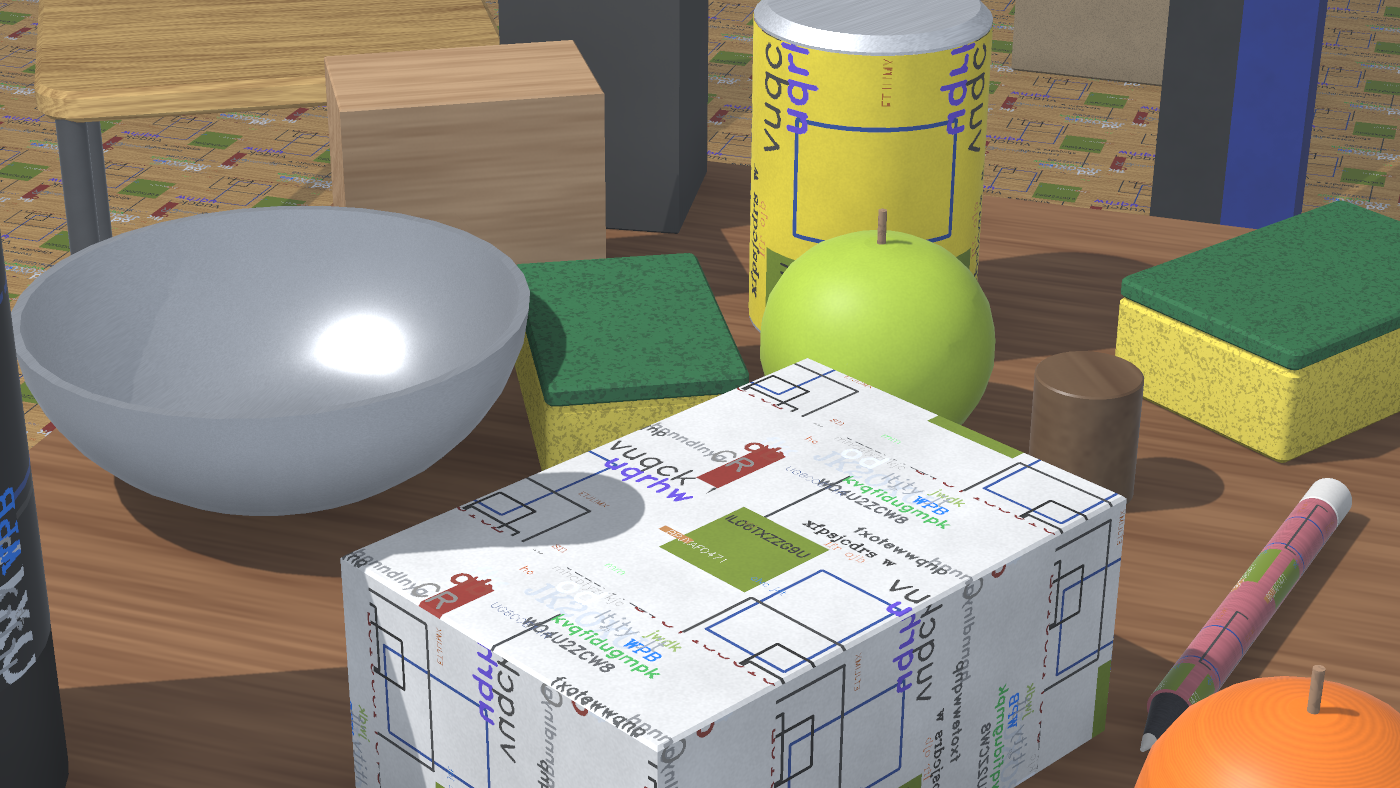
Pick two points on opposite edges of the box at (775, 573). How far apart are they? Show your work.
Actual size ≈ 18.1 cm
Edges: (341, 573), (1119, 573)
Size in pixels = 1119 - 341 = 778 px
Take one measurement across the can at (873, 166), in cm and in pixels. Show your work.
Actual size ≈ 7.2 cm
Edges: (751, 164), (983, 168)
Size in pixels = √((983 - 751)² + (168 - 164)²) = 232 px
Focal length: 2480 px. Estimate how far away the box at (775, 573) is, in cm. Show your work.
Depth = focal length · actual size / size in pixels = 2480 · 18.1 / 778 = 57.7 cm
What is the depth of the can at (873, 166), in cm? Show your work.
Depth = focal length · actual size / size in pixels = 2480 · 7.2 / 232 = 77.0 cm
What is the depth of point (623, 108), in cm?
86.4
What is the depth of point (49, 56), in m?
2.323
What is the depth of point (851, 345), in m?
0.695
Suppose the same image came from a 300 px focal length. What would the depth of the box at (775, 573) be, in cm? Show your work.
Depth = focal length · actual size / size in pixels = 300 · 18.1 / 778 = 7.0 cm
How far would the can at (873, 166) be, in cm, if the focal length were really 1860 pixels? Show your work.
Depth = focal length · actual size / size in pixels = 1860 · 7.2 / 232 = 57.7 cm
